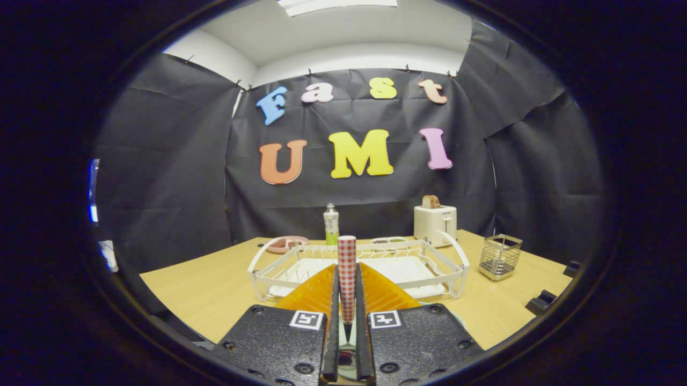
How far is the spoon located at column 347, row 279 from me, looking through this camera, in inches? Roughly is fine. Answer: 5
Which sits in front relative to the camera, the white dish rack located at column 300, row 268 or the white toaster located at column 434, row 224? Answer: white dish rack
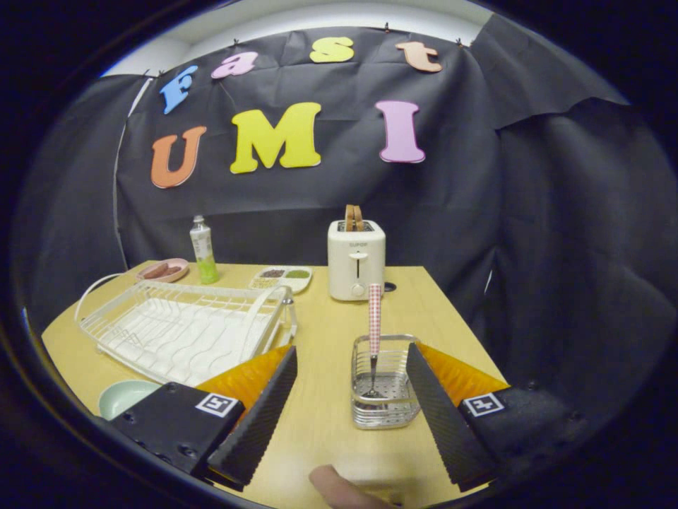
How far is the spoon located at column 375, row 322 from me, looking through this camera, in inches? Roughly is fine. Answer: 8
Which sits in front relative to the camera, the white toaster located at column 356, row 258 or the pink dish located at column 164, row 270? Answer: white toaster
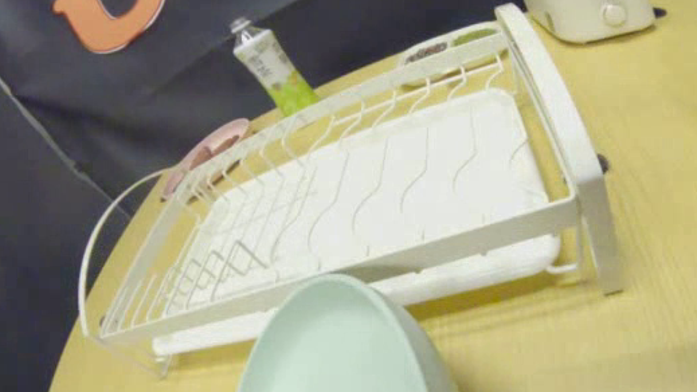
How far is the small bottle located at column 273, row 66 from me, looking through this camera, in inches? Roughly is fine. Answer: 23
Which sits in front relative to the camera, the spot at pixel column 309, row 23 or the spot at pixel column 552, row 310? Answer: spot at pixel column 552, row 310
